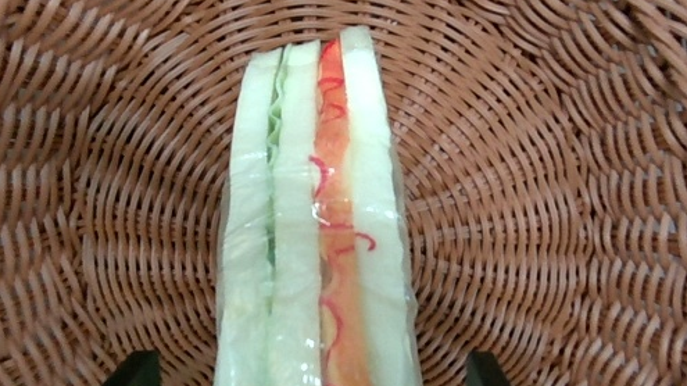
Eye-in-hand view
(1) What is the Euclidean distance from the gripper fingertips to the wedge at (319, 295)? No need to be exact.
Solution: roughly 4 centimetres
